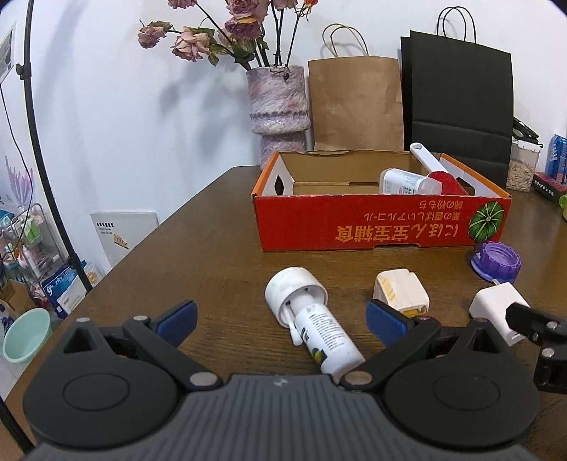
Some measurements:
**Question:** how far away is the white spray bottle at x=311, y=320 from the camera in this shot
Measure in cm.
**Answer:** 18.0 cm

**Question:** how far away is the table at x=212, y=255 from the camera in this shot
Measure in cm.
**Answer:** 31.4 cm

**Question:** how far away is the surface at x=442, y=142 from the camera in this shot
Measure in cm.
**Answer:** 44.7 cm

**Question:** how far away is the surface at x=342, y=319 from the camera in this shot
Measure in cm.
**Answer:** 21.2 cm

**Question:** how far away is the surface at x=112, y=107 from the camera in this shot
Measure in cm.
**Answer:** 69.1 cm

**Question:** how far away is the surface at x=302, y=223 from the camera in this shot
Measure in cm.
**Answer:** 28.4 cm

